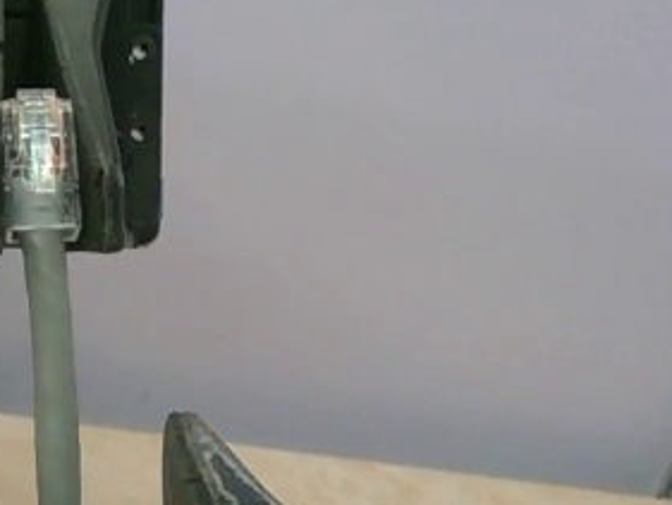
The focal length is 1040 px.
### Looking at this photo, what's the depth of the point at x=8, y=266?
81.5cm.

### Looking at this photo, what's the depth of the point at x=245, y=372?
90.0cm.

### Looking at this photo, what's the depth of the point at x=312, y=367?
91.5cm.

